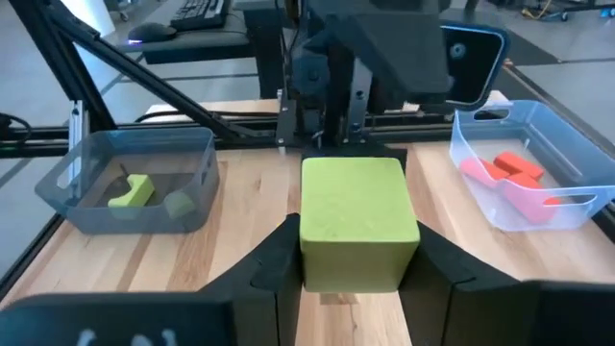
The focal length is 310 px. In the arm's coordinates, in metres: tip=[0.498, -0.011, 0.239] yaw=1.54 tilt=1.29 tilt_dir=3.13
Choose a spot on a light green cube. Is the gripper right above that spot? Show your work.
Light green cube: at (357, 223)
Spot straight below the gripper: (341, 229)
Offset right in the picture: about 0.003 m
Offset up in the picture: about -0.020 m
Picture right, in the arm's axes = (cos(yaw), sin(yaw)) = (cos(1.54), sin(1.54)) = (0.031, 1.000)
Picture up, in the arm's axes = (-sin(yaw), cos(yaw)) = (-1.000, 0.031)
Move = offset right * picture right + offset up * picture up = 0.003 * (0.031, 1.000) + (-0.020) * (-1.000, 0.031) = (0.020, 0.002) m
Goal = tip + move = (0.498, -0.011) + (0.020, 0.002) = (0.518, -0.009) m
Length of the move = sqrt(0.020^2 + 0.002^2) = 0.02010 m
Lined up (within 0.02 m)? 0.02010 >= 0.02, so no
